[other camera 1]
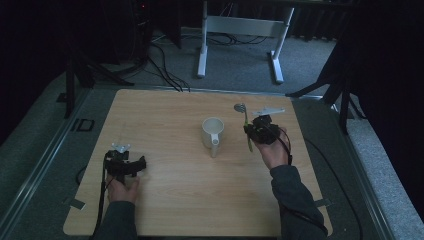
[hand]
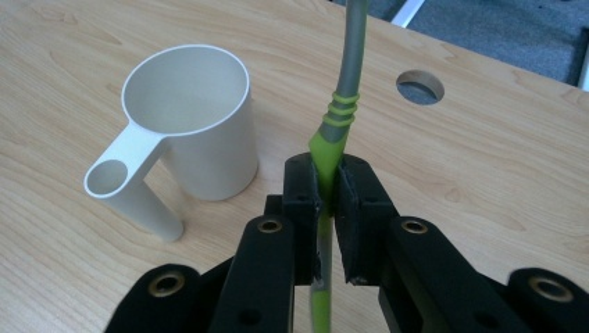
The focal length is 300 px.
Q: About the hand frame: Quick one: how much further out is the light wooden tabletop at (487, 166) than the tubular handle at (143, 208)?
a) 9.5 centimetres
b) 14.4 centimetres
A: a) 9.5 centimetres
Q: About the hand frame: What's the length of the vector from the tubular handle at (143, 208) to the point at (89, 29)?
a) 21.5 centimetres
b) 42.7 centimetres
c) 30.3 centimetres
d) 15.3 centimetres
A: c) 30.3 centimetres
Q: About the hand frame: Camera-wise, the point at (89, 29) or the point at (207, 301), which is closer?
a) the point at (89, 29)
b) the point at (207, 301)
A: b) the point at (207, 301)
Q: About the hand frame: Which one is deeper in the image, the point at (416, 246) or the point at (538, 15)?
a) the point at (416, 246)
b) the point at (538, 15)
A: b) the point at (538, 15)
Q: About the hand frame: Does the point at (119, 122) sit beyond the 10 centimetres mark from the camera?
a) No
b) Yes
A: b) Yes
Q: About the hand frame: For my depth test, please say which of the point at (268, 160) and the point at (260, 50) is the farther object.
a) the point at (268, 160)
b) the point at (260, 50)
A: b) the point at (260, 50)
